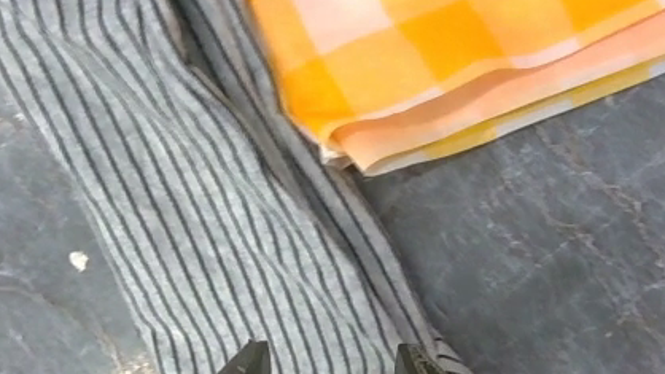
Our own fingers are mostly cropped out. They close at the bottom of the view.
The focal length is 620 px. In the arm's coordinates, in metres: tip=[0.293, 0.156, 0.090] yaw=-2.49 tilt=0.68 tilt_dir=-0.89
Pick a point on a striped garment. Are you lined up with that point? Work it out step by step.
Striped garment: at (118, 37)
Going straight down, the gripper lands at: (338, 311)
Error right in the image ≈ -0.063 m
Error up in the image ≈ 0.083 m
Image right, in the arm's axes = (cos(yaw), sin(yaw)) = (cos(-2.49), sin(-2.49)) = (-0.795, -0.606)
Image up, in the arm's axes = (-sin(yaw), cos(yaw)) = (0.606, -0.795)
Move = error right × image right + error up × image up = -0.063 × (-0.795, -0.606) + 0.083 × (0.606, -0.795) = (0.100, -0.028) m
Goal = tip + move = (0.293, 0.156) + (0.100, -0.028) = (0.393, 0.128) m
Length of the move = √(0.100² + (-0.028)²) = 0.104 m
Lined up (within 0.02 m)? 0.104 ≥ 0.02, so no
